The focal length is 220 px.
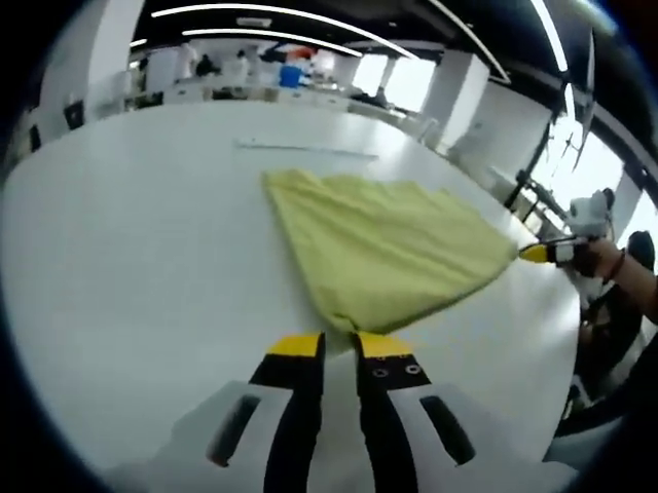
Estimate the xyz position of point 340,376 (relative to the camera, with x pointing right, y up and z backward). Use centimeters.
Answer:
(0.2, -7.7, -11.0)

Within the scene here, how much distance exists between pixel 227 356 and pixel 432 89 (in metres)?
5.129

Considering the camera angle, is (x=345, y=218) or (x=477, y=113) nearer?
(x=345, y=218)

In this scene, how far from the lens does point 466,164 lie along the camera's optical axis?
154.60 inches

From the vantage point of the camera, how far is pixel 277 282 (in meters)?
0.148

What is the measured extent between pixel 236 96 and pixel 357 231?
169.82 inches

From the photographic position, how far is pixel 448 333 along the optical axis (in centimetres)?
14.9

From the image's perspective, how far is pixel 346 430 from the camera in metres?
0.084

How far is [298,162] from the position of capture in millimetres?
313

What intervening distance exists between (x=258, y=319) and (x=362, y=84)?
21.389ft

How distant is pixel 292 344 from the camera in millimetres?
94

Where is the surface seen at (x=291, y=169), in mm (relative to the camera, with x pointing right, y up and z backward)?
(-60, 96, -272)

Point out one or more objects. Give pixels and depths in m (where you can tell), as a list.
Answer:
- white table (134, 257)
- yellow garment (386, 247): 0.199 m

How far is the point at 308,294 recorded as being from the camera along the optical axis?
0.148m

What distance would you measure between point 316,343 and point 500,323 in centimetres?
19.7

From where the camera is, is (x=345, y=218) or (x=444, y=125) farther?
(x=444, y=125)

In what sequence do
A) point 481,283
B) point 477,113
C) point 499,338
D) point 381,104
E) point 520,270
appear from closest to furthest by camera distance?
point 499,338, point 481,283, point 520,270, point 381,104, point 477,113

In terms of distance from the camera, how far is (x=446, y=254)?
8.80 inches
